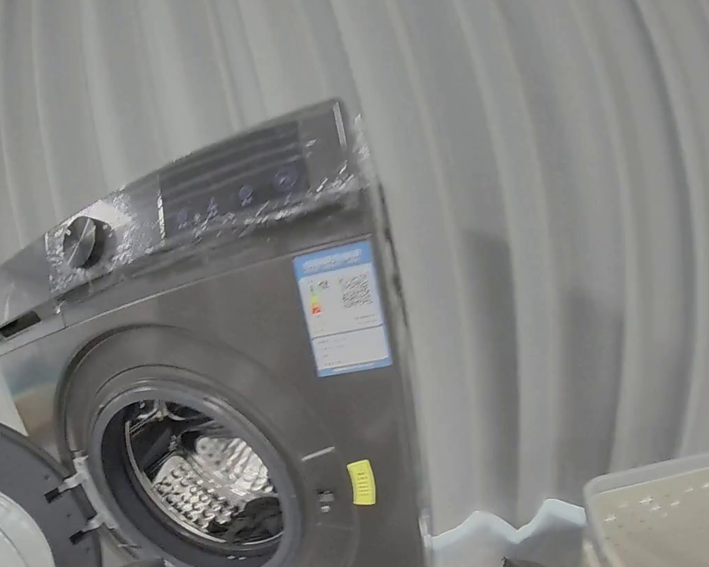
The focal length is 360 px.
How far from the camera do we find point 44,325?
14.57 inches

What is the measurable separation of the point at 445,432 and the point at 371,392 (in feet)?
1.70

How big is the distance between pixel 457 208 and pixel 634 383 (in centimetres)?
53.2

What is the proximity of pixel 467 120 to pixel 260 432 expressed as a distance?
0.67 metres

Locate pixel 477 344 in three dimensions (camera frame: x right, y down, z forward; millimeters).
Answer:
(271, 123, 765)

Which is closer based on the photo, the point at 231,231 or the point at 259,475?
the point at 231,231

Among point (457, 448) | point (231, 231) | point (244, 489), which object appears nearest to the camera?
point (231, 231)

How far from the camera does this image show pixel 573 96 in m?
0.65

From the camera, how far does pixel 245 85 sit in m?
0.81

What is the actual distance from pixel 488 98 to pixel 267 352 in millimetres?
629

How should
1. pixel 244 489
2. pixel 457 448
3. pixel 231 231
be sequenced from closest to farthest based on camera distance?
pixel 231 231, pixel 244 489, pixel 457 448

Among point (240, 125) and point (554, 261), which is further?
point (240, 125)

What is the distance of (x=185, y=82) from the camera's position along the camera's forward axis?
79.2 cm

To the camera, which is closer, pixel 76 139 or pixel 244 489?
pixel 244 489

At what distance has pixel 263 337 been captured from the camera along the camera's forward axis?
1.088 ft

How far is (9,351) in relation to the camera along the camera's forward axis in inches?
15.40

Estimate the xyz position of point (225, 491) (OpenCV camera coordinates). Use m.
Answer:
(-0.272, 0.426, 0.637)

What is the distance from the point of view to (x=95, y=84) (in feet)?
2.57

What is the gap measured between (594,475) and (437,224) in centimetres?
69.3

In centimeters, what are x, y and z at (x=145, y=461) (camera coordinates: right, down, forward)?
(-38.4, 30.9, 53.4)

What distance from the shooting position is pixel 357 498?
33.1 cm

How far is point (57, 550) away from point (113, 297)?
15.48 inches

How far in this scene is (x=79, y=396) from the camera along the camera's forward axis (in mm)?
388
